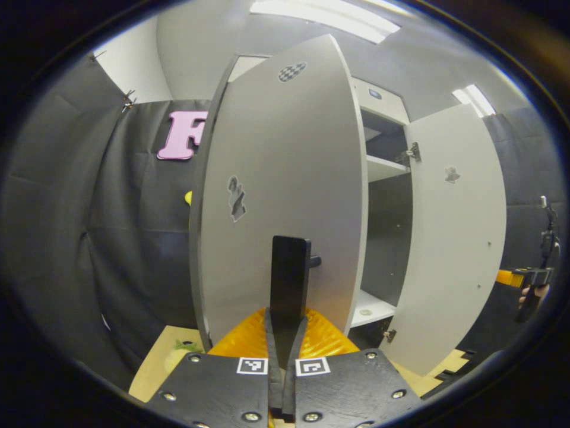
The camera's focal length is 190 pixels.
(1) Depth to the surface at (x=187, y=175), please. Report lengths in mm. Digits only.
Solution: 560
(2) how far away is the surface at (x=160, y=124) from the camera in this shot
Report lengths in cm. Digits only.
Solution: 53.1
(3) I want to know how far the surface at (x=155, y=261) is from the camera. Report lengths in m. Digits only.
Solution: 0.502
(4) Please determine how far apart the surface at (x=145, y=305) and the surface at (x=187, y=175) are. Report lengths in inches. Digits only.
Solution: 22.0
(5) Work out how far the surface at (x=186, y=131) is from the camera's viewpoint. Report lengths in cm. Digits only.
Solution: 55.7
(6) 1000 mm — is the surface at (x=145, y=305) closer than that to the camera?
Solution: Yes.
